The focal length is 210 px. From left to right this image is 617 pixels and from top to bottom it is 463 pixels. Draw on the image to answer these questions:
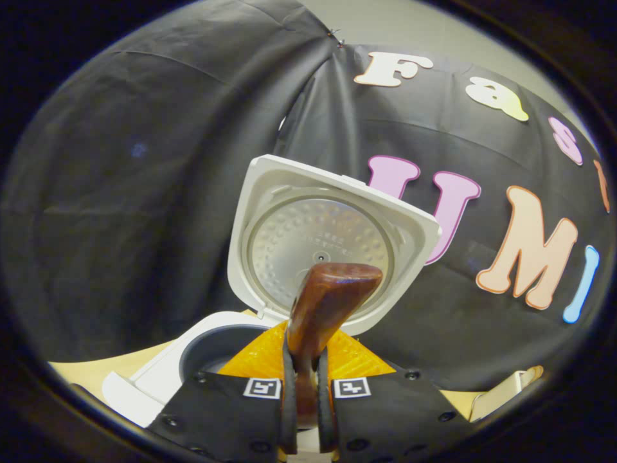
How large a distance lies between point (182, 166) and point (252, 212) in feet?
1.415

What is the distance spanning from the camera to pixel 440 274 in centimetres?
41.7

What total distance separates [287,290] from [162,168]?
19.65 inches

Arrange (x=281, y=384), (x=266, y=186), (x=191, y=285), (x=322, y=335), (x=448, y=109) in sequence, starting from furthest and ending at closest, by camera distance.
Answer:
(x=191, y=285) > (x=448, y=109) > (x=266, y=186) > (x=322, y=335) > (x=281, y=384)

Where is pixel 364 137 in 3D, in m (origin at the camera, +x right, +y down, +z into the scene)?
(0.166, -0.319, 0.541)

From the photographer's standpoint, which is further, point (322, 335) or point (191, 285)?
point (191, 285)

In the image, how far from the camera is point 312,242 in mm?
224

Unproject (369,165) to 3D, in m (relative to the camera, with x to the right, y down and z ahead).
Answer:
(0.177, -0.216, 0.550)

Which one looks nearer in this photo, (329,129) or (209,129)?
(209,129)

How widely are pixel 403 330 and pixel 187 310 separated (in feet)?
2.267

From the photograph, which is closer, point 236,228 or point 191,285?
point 236,228

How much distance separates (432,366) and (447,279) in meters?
0.307

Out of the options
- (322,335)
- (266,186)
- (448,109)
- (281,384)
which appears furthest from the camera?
(448,109)

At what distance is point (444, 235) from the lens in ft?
1.378

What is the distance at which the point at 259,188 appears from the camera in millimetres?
205

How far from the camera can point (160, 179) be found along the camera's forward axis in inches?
17.26

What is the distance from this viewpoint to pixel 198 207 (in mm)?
549

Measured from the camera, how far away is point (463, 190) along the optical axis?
1.296 ft

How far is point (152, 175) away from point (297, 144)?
1.433 feet

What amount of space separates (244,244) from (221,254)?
0.388 meters

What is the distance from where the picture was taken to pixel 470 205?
0.388 metres

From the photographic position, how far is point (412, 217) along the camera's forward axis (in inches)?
7.54

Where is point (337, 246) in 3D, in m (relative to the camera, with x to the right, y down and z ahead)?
(0.031, 0.018, 0.221)
